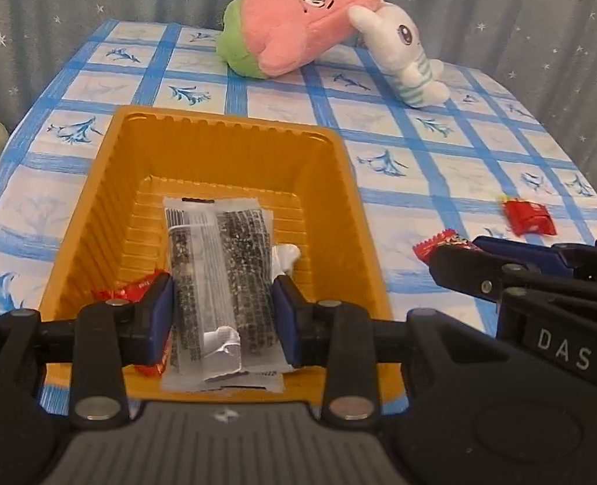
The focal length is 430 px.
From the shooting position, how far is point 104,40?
1.930ft

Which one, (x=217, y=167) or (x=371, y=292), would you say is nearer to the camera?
(x=371, y=292)

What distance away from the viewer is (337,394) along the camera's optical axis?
0.071 m

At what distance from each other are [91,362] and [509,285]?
145 millimetres

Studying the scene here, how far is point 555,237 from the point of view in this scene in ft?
1.558

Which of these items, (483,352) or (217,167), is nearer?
(483,352)

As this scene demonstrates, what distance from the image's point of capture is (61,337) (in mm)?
87

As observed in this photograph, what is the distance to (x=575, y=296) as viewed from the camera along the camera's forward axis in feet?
0.408

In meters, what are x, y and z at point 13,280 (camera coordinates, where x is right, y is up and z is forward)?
(-0.214, -0.036, 0.281)

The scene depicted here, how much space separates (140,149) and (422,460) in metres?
0.378

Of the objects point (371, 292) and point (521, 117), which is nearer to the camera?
point (371, 292)

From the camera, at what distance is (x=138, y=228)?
13.88 inches

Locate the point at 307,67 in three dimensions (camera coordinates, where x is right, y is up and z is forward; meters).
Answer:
(0.020, 0.274, 0.646)

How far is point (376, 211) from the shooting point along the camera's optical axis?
0.437 m

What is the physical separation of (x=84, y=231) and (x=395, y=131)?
1.385ft

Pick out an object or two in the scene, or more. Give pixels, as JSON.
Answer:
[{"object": "clear dark-printed packet", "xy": [217, 293]}]

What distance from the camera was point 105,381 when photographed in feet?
0.221

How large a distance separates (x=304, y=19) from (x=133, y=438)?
0.569m
